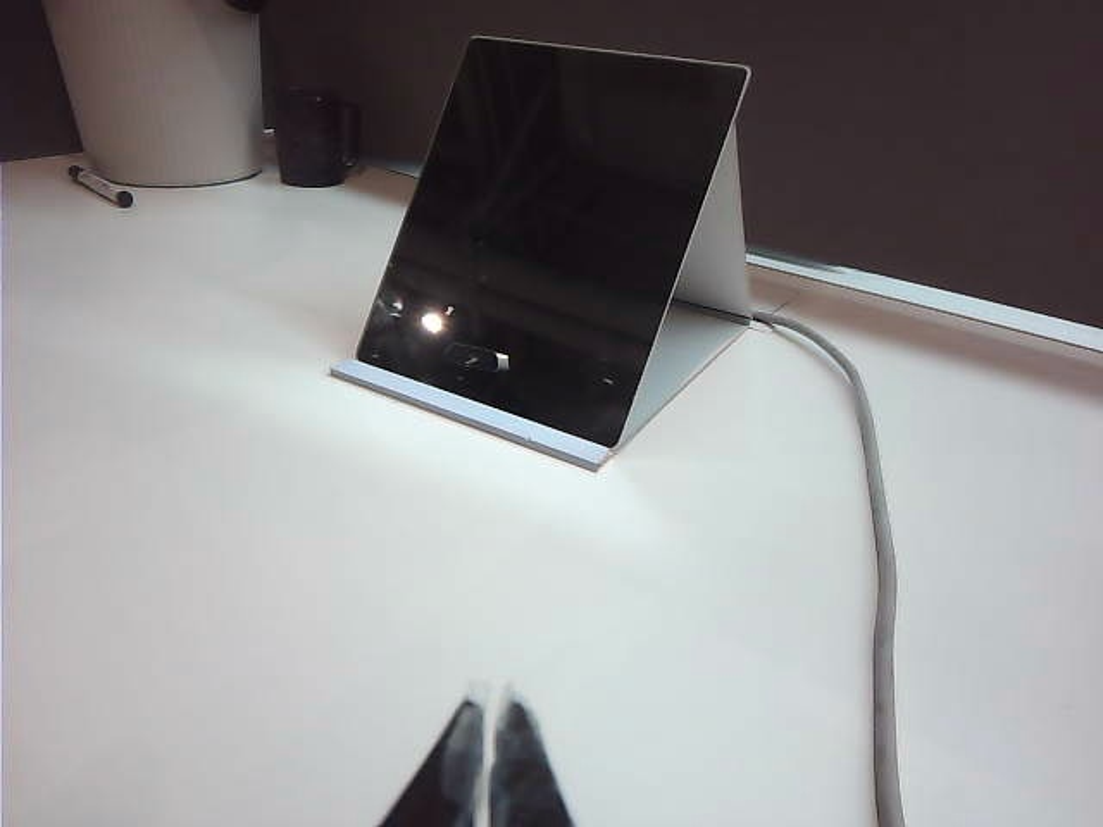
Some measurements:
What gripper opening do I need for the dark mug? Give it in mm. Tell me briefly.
I'd put it at 89mm.

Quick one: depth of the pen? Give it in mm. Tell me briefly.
It's about 797mm away.

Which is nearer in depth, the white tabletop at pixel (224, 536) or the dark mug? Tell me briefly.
The white tabletop sits closer.

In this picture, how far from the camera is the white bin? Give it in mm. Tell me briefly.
That's 792mm.

